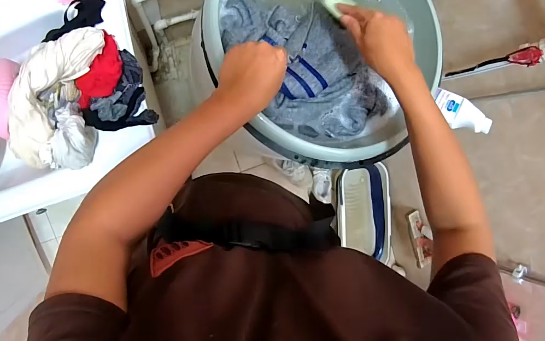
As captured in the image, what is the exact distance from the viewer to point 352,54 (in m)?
0.508

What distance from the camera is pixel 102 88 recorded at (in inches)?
20.81

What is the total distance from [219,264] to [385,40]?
1.088 feet

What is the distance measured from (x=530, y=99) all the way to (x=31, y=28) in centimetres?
116.2

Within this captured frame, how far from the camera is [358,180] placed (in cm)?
155.2

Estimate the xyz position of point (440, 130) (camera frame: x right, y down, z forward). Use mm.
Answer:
(204, -45, 370)

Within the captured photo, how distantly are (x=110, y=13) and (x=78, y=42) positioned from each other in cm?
11.5

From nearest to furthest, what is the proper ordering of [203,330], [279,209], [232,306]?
[203,330], [232,306], [279,209]

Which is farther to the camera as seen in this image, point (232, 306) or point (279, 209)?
point (279, 209)

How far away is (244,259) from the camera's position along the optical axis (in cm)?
32.0

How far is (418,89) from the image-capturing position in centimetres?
38.2

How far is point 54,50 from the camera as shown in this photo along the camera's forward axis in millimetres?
443

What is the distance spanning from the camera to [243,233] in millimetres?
366

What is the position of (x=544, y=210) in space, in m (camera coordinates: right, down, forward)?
(0.731, 0.129, 0.687)

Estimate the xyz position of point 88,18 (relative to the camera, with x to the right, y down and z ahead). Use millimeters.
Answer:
(-346, -272, 509)

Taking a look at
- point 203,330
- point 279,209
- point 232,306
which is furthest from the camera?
point 279,209

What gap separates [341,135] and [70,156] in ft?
1.504

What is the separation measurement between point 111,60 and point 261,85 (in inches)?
11.53

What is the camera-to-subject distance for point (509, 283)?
0.836m

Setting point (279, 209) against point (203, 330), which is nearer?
point (203, 330)

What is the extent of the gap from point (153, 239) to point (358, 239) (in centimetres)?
134.6

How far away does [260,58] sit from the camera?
0.397 m
